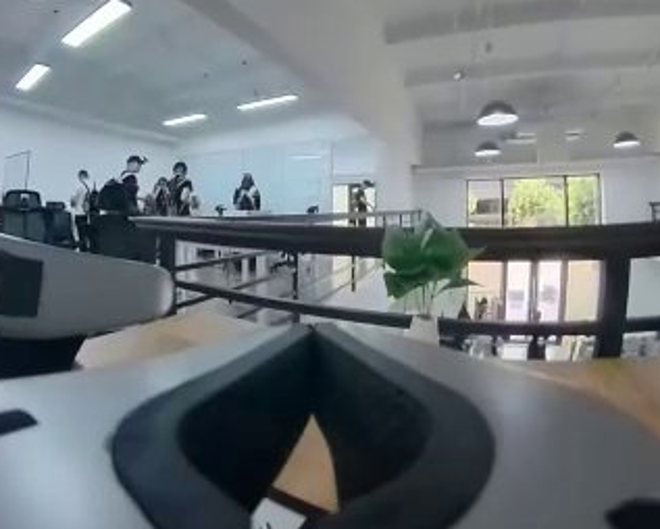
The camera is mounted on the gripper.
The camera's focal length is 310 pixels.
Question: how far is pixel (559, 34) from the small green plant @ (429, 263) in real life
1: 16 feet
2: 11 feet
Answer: 1

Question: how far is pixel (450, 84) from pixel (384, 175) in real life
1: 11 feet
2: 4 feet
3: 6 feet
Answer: 3

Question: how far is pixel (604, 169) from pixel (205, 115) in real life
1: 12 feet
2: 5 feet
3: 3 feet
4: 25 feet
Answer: 4

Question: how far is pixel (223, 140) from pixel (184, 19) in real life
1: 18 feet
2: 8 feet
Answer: 2

